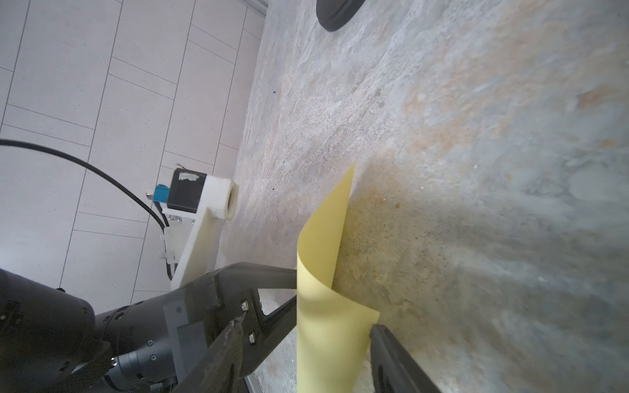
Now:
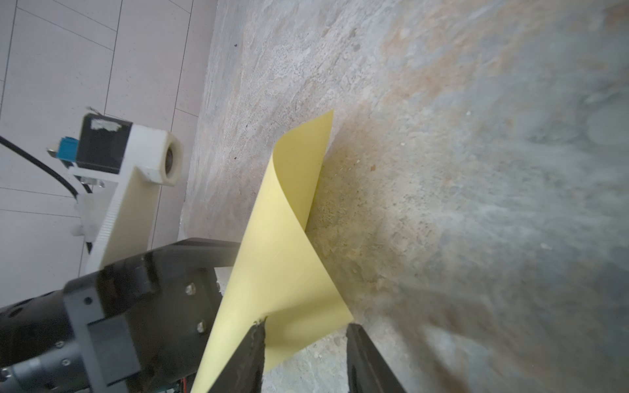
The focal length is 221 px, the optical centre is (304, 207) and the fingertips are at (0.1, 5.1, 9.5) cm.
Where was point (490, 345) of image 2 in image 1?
[501, 362]
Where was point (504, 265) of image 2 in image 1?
[509, 294]
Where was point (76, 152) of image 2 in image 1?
[167, 197]
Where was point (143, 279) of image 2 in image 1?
[213, 295]
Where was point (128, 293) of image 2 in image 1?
[202, 305]
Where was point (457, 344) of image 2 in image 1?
[473, 361]
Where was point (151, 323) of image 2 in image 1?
[217, 331]
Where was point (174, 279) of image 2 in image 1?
[234, 297]
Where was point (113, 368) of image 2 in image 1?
[191, 362]
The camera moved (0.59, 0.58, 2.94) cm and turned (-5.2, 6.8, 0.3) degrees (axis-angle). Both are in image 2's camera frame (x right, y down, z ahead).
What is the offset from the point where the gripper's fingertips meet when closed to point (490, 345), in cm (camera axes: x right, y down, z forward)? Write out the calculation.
Same point in image 1: (501, 362)
Lens distortion: small
With the camera's turn undone = (501, 362) rotated by (5.2, -6.8, -0.3) degrees = (450, 321)
Parallax in x = 450 - 490 = -40 px
Pixels from centre = 450 - 304 = 146 px
Depth = (focal length * move right - pixels from centre * move ahead) / parallax = (221 * 0.59 - 146 * 2.94) / (-40) = (130.39 - 429.24) / (-40) = -298.85 / (-40) = 7.5 cm
Right of the camera: about 6.3 cm
Down from the camera: about 4.4 cm
From the fingertips = (right, down, depth) - fingertips = (6.3, 4.4, 7.5) - (0.1, 5.1, 9.5) = (6.2, -0.7, -2.0) cm
Would closing now pinch that exact spot? no
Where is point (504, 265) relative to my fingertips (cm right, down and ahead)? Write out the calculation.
Same point in image 1: (509, 294)
Lens distortion: small
With the camera's turn undone = (509, 294) rotated by (5.2, -6.8, -0.3) degrees = (460, 264)
Parallax in x = 460 - 504 = -44 px
Pixels from centre = 460 - 304 = 156 px
Depth = (focal length * move right - pixels from centre * move ahead) / parallax = (221 * 0.59 - 156 * 2.94) / (-44) = (130.39 - 458.64) / (-44) = -328.25 / (-44) = 7.5 cm
Right of the camera: about 6.8 cm
Down from the camera: about 1.8 cm
From the fingertips = (right, down, depth) - fingertips = (6.8, 1.8, 7.5) - (0.1, 5.1, 9.5) = (6.7, -3.3, -2.0) cm
Would closing now pinch that exact spot? no
